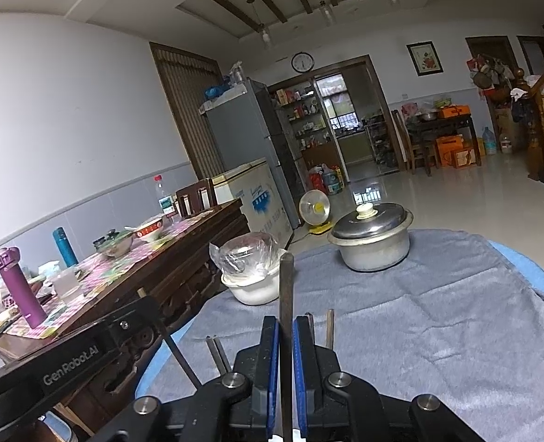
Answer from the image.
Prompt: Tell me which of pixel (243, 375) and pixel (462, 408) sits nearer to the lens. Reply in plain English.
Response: Pixel (243, 375) is closer to the camera.

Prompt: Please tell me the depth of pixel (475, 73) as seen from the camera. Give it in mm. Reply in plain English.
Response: Approximately 3374 millimeters.

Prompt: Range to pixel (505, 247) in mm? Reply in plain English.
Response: About 489 millimeters from the camera.

